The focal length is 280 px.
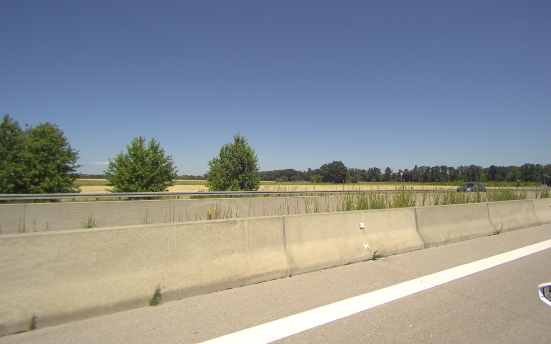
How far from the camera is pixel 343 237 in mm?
5065

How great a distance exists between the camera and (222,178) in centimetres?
2818

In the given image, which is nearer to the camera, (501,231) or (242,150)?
(501,231)

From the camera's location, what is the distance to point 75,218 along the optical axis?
15.8 feet

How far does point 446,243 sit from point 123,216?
22.0ft

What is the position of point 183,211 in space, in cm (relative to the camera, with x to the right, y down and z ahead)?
(-193, 74, 579)

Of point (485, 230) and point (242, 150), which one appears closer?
point (485, 230)

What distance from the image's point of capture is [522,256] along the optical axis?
545cm

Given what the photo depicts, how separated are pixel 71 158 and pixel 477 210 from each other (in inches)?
1079

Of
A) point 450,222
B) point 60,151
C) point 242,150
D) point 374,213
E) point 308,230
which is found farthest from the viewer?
point 242,150

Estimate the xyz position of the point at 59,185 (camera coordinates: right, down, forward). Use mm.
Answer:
(-16304, 811, 21157)

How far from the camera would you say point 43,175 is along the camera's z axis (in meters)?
21.0

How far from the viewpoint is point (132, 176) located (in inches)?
923

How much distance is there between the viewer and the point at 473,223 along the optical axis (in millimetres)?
7580

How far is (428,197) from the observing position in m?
10.7

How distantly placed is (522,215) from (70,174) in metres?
28.2

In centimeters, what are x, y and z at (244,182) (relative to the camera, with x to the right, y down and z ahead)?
(-333, 79, 2861)

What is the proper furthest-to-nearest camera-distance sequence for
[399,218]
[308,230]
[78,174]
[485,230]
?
[78,174] → [485,230] → [399,218] → [308,230]

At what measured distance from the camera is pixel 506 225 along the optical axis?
8.50m

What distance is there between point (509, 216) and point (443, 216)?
3863 mm

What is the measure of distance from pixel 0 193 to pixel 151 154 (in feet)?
32.5

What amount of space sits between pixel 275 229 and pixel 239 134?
26.0 metres

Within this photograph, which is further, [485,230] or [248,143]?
[248,143]
